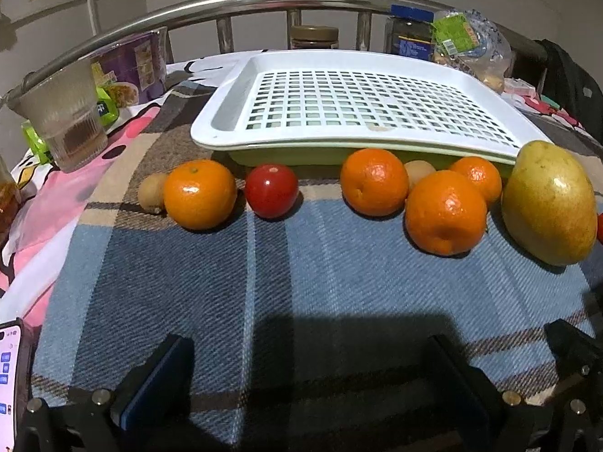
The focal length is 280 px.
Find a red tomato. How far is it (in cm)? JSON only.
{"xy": [270, 186], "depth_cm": 13.8}
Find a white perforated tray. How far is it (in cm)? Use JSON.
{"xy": [283, 98], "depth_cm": 23.6}
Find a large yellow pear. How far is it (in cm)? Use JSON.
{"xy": [541, 205], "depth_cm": 10.6}
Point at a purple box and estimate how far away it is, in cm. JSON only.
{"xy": [129, 67], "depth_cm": 24.1}
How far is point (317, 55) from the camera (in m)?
0.292
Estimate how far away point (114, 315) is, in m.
0.112
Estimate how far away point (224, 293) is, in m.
0.124
